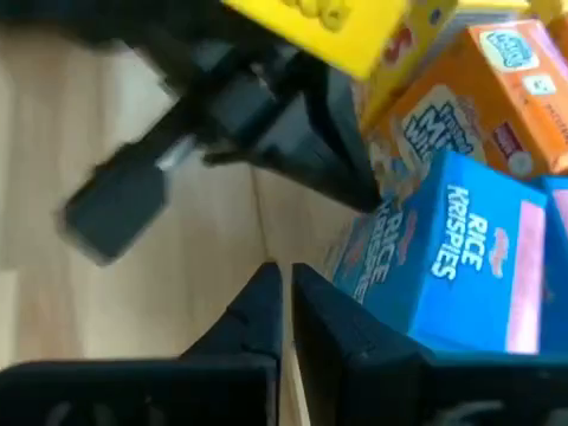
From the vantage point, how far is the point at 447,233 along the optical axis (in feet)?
0.430

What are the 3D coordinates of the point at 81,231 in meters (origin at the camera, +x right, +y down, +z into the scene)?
(-0.059, 0.005, 0.107)

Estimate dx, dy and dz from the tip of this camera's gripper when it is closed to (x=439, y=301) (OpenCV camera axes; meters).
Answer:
(0.046, 0.009, 0.012)

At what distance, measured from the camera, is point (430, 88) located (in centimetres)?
19.3

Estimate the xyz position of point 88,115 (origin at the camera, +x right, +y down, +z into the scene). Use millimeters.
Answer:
(-153, -76, 287)

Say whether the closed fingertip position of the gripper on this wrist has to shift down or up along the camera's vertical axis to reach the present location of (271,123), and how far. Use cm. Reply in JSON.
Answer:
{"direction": "up", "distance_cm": 5.1}

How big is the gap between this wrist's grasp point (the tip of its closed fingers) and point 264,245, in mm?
179

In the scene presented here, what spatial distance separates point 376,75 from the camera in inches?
9.21

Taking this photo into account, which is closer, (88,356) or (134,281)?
(88,356)

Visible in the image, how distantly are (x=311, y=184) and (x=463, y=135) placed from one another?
7.4 cm

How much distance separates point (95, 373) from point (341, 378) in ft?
0.133

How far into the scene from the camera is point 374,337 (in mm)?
65

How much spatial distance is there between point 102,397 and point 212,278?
23.8cm

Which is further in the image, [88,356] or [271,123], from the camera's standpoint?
[88,356]

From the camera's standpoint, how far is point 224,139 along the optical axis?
0.435 feet

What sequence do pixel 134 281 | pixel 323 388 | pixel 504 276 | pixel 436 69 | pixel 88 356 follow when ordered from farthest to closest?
pixel 134 281 → pixel 88 356 → pixel 436 69 → pixel 504 276 → pixel 323 388

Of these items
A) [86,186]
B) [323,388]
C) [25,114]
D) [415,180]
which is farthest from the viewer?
[25,114]

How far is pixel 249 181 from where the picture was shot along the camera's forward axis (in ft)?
0.994

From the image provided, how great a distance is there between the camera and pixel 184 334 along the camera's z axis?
251mm

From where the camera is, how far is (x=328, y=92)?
15.3 cm

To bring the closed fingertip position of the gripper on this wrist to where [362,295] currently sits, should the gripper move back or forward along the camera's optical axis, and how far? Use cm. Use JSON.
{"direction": "forward", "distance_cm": 4.2}

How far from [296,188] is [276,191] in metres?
0.014

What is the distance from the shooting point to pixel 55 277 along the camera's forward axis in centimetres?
24.1

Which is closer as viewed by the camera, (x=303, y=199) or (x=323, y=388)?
(x=323, y=388)

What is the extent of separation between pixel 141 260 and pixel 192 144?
0.491 ft

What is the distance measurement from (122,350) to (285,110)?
189mm

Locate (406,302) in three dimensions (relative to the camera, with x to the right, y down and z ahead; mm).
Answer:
(38, 28, 124)
